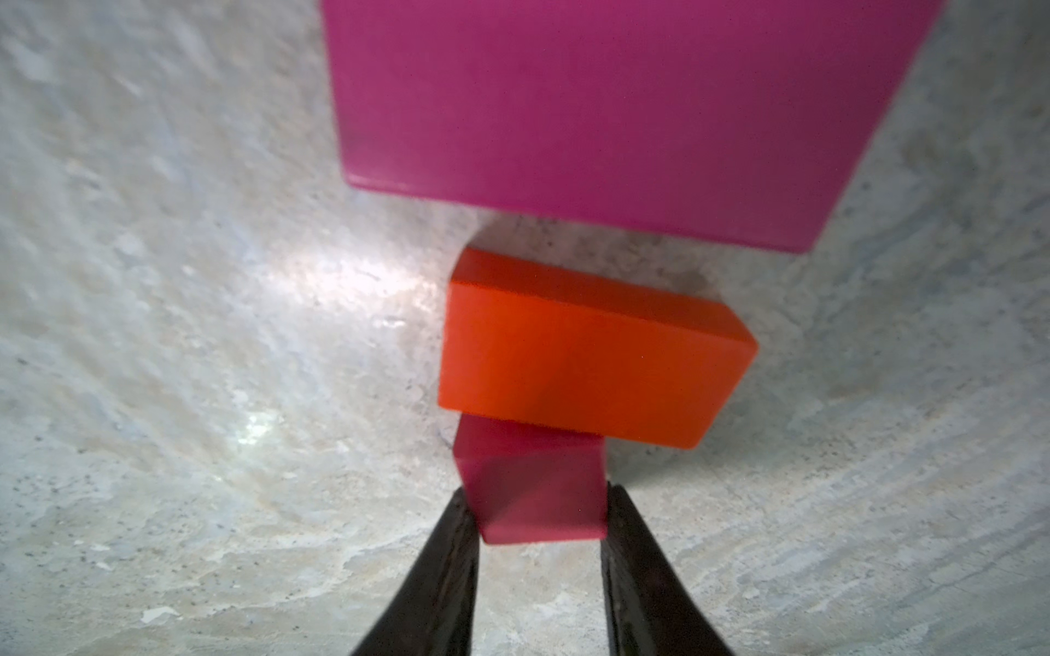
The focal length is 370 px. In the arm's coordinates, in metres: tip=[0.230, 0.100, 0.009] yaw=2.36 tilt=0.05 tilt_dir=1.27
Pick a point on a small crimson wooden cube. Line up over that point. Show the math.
Small crimson wooden cube: pixel (528, 482)
Where the gripper would land: (535, 502)
Error right in the picture: about -0.002 m
Error up in the picture: about 0.025 m
Picture right, in the arm's axes = (cos(yaw), sin(yaw)) = (cos(2.36), sin(2.36)) = (-0.710, 0.704)
Picture up, in the arm's axes = (-sin(yaw), cos(yaw)) = (-0.704, -0.710)
Move = error right * picture right + error up * picture up = -0.002 * (-0.710, 0.704) + 0.025 * (-0.704, -0.710) = (-0.016, -0.019) m
New position = tip + move = (0.230, 0.100) + (-0.016, -0.019) = (0.214, 0.081) m
Length of the move = sqrt((-0.016)^2 + (-0.019)^2) = 0.025 m
Lined up before the move (within 0.02 m)? 0.025 >= 0.02, so no
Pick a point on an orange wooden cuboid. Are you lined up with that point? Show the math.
Orange wooden cuboid: pixel (585, 364)
Where the gripper would land: (535, 502)
Error right in the picture: about 0.008 m
Error up in the picture: about 0.053 m
Picture right, in the arm's axes = (cos(yaw), sin(yaw)) = (cos(2.36), sin(2.36)) = (-0.710, 0.704)
Picture up, in the arm's axes = (-sin(yaw), cos(yaw)) = (-0.704, -0.710)
Move = error right * picture right + error up * picture up = 0.008 * (-0.710, 0.704) + 0.053 * (-0.704, -0.710) = (-0.043, -0.032) m
New position = tip + move = (0.230, 0.100) + (-0.043, -0.032) = (0.187, 0.068) m
Length of the move = sqrt((-0.043)^2 + (-0.032)^2) = 0.054 m
Lined up (within 0.02 m)? 0.054 >= 0.02, so no
